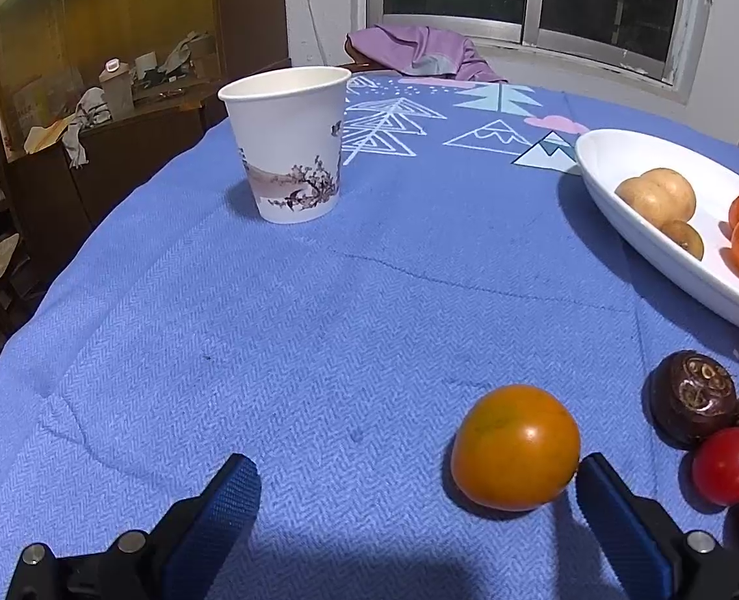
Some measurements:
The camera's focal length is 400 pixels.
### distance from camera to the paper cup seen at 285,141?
19.4 cm

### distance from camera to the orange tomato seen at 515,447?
9.3 cm

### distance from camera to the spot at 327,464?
12.3 cm

